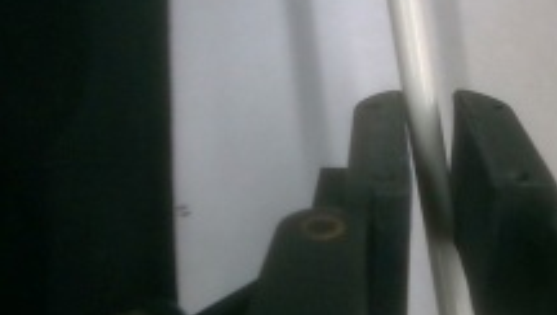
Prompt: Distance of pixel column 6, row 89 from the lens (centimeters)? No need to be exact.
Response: 16 cm

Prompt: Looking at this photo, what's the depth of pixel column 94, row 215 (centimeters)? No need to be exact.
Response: 15 cm

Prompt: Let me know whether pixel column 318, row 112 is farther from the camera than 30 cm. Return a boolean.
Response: False

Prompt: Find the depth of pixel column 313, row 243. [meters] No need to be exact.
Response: 0.07 m

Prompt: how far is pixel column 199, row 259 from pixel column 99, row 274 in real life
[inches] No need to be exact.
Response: 1 in

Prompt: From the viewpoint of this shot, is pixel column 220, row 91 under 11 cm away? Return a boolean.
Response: False

